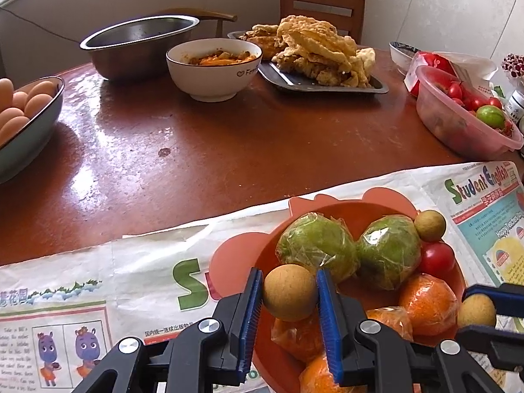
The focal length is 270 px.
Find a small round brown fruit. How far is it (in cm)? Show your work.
Pixel: (289, 285)
Opposite edges: (290, 264), (290, 321)
Apparent size = 321 − 264 = 57 px
Real size ≈ 2.5 cm
Distance from the camera = focal length × real size ÷ apparent size = 270 × 2.5 ÷ 57 = 11.8 cm
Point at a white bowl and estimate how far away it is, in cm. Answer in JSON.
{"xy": [205, 83], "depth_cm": 24.9}
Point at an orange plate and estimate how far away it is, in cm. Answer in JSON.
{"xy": [244, 252], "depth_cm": 14.9}
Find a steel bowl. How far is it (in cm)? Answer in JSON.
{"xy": [128, 51], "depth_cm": 24.3}
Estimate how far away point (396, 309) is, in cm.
13.2
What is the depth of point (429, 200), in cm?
24.2
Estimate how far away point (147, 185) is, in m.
0.198
